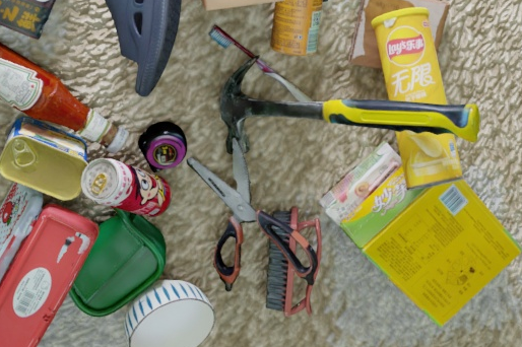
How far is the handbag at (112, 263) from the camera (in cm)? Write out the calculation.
Opposite edges: (139, 215), (94, 316)
True size across the view ≈ 14.1 cm
Size in the image = √((139 − 94)² + (316 − 215)²) = 111 px
Focal length ≈ 930 px
Distance = focal length × true size / size in the image = 930 × 14.1 / 111 = 118.1 cm
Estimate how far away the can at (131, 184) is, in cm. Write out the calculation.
Opposite edges: (81, 175), (171, 198)
True size across the view ≈ 11.1 cm
Size in the image = √((171 − 81)² + (198 − 175)²) = 93 px
Distance = focal length × true size / size in the image = 930 × 11.1 / 93 = 111.0 cm
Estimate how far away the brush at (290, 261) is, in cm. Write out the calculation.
Opposite edges: (289, 208), (298, 312)
True size across the view ≈ 13.8 cm
Size in the image = √((298 − 289)² + (312 − 208)²) = 104 px
Distance = focal length × true size / size in the image = 930 × 13.8 / 104 = 123.4 cm
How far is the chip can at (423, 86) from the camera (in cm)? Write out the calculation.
Opposite edges: (399, 9), (437, 183)
True size across the view ≈ 21.6 cm
Size in the image = √((437 − 399)² + (183 − 9)²) = 178 px
Distance = focal length × true size / size in the image = 930 × 21.6 / 178 = 112.9 cm
